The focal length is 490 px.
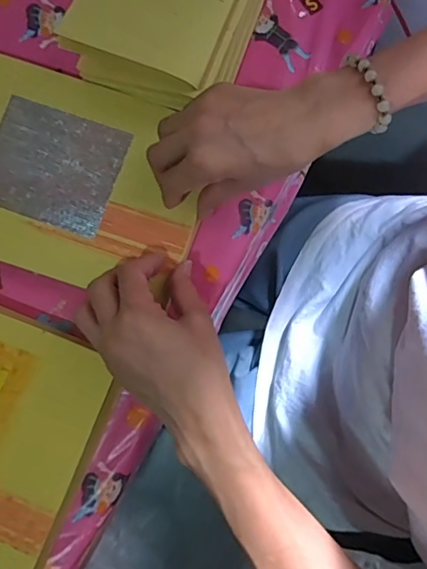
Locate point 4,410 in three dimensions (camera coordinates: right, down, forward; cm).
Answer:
(-15.1, 9.0, 39.0)

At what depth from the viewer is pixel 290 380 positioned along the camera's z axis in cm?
54.1

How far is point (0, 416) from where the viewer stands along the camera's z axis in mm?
390

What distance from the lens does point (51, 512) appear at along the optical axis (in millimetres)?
380

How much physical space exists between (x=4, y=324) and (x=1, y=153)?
0.136 metres

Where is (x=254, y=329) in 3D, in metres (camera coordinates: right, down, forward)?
(0.055, 0.055, 0.643)

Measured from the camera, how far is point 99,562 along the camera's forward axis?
111.2cm

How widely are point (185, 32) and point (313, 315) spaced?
1.090 ft

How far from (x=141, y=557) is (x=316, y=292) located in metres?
0.830

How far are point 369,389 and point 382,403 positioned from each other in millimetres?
17

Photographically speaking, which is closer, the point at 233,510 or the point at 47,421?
the point at 233,510

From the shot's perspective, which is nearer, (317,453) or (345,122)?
(345,122)

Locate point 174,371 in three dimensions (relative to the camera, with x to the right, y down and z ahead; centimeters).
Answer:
(-2.3, 5.3, 32.2)

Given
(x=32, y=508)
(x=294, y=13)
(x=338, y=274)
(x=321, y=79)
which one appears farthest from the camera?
(x=338, y=274)

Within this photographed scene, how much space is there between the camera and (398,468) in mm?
344

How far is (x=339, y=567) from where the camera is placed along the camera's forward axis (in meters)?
0.320

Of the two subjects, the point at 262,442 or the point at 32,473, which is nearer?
the point at 32,473

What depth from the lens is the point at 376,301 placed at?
1.494ft

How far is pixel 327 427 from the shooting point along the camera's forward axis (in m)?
0.507

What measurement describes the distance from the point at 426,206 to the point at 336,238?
0.344 ft

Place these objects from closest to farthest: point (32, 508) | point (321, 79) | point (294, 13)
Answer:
1. point (321, 79)
2. point (32, 508)
3. point (294, 13)

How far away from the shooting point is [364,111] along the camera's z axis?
307 millimetres

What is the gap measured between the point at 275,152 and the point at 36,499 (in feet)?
0.972
